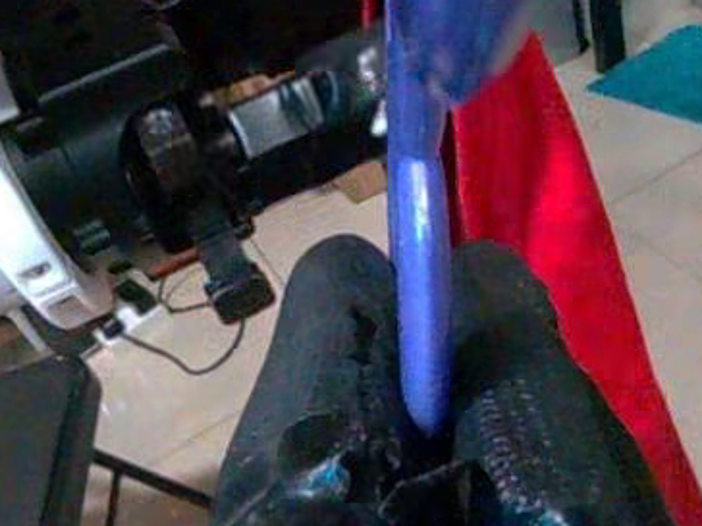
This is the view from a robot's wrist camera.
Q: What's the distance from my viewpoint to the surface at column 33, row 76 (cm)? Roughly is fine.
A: Approx. 14 cm
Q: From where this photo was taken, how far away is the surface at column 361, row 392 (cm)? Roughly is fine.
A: Approx. 7 cm
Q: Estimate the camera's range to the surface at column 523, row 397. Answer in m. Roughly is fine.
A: Approx. 0.07 m
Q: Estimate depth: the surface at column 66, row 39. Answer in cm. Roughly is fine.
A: Approx. 14 cm
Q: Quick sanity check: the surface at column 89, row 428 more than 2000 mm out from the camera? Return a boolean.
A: False
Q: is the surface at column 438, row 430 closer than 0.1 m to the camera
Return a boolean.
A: True
